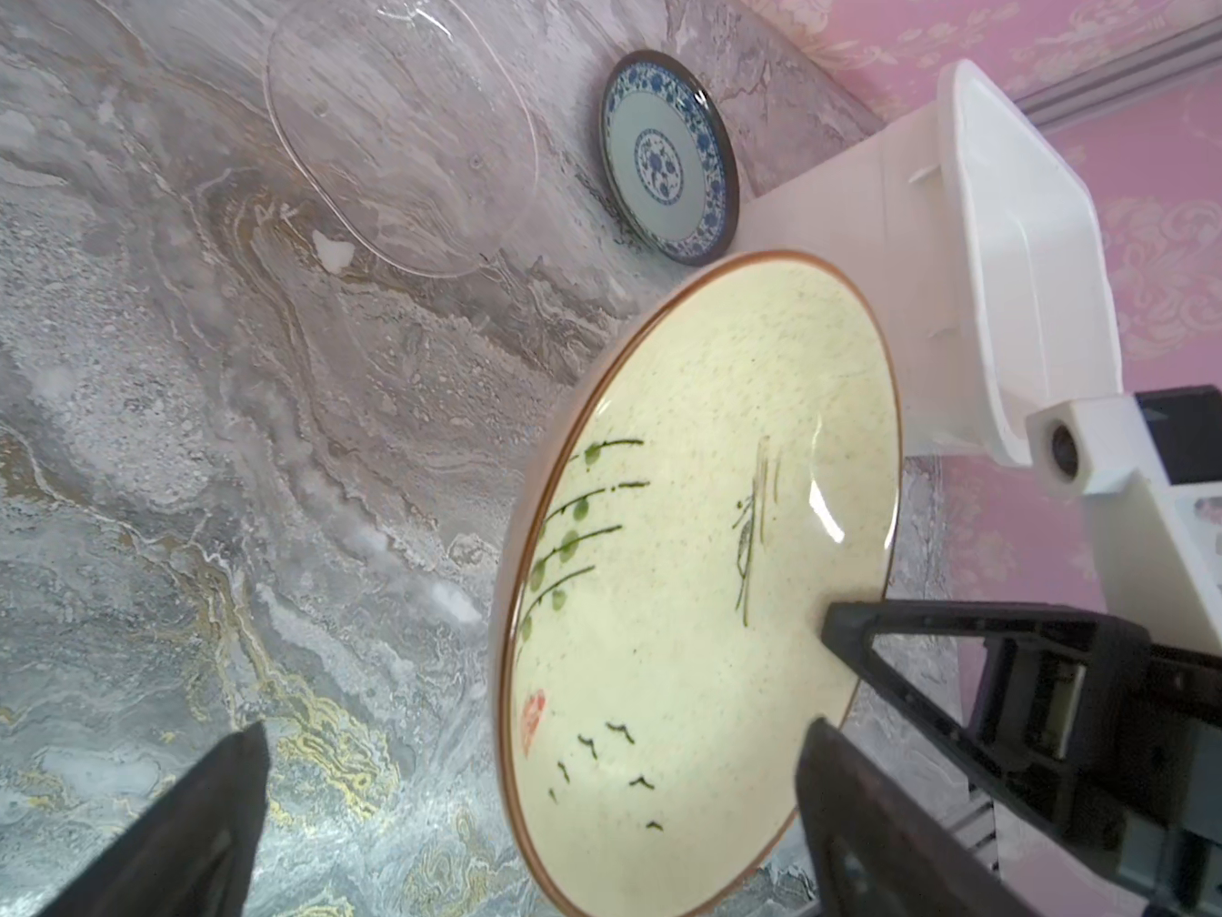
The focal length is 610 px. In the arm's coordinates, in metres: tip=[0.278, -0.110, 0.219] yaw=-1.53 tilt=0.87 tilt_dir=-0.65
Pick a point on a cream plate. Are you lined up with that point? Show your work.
Cream plate: pixel (712, 484)
Spot straight below the gripper: (227, 607)
Gap right in the picture ≈ 0.106 m
Gap up in the picture ≈ 0.045 m
Picture right, in the arm's axes = (cos(yaw), sin(yaw)) = (cos(-1.53), sin(-1.53)) = (0.041, -0.999)
Picture up, in the arm's axes = (-sin(yaw), cos(yaw)) = (0.999, 0.041)
Move = gap right × picture right + gap up × picture up = 0.106 × (0.041, -0.999) + 0.045 × (0.999, 0.041) = (0.049, -0.104) m
New position = tip + move = (0.278, -0.110) + (0.049, -0.104) = (0.327, -0.214) m
Distance to move = √(0.049² + (-0.104)²) = 0.115 m
Lined up (within 0.02 m)? 0.115 ≥ 0.02, so no
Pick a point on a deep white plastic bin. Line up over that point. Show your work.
Deep white plastic bin: pixel (954, 216)
Spot straight below the gripper: (227, 607)
Gap right in the picture ≈ 0.315 m
Gap up in the picture ≈ 0.186 m
Picture right, in the arm's axes = (cos(yaw), sin(yaw)) = (cos(-1.53), sin(-1.53)) = (0.041, -0.999)
Picture up, in the arm's axes = (-sin(yaw), cos(yaw)) = (0.999, 0.041)
Move = gap right × picture right + gap up × picture up = 0.315 × (0.041, -0.999) + 0.186 × (0.999, 0.041) = (0.199, -0.307) m
New position = tip + move = (0.278, -0.110) + (0.199, -0.307) = (0.477, -0.417) m
Distance to move = √(0.199² + (-0.307)²) = 0.366 m
Lined up already (within 0.02 m)? 0.366 ≥ 0.02, so no
